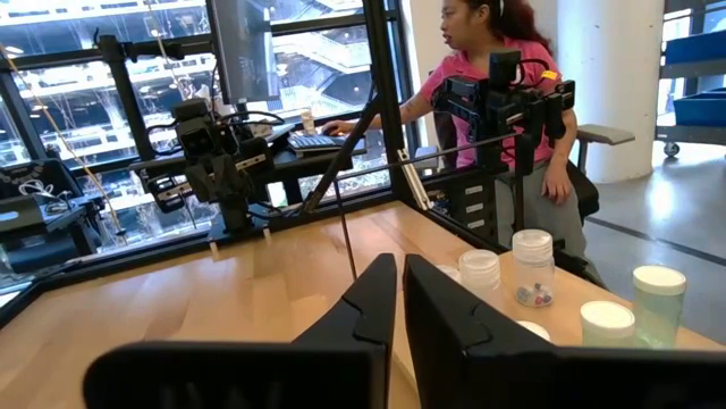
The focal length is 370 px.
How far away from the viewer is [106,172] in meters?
2.687

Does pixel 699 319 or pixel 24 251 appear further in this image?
pixel 24 251

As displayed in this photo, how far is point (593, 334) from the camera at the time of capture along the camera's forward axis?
0.209 metres

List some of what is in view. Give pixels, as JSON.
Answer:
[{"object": "person", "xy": [545, 145]}]

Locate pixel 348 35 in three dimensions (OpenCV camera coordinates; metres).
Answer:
(-0.142, -1.390, 2.952)

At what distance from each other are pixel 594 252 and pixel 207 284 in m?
2.037

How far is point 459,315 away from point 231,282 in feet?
1.896

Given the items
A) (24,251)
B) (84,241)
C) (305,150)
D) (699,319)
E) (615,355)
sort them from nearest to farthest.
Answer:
(615,355) → (305,150) → (699,319) → (84,241) → (24,251)

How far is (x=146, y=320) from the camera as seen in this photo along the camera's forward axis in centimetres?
51.8

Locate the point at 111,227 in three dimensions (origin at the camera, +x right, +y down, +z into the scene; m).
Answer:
(-1.769, 0.136, 2.527)

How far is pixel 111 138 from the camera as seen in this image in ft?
8.614

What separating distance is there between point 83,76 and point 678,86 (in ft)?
14.307

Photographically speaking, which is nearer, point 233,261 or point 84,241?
point 233,261

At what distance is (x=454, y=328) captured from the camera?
64mm

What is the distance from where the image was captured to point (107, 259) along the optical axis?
75.2 centimetres

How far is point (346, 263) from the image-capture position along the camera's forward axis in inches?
22.84

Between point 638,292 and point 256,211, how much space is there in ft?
2.338

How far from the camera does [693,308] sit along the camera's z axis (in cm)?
145.5
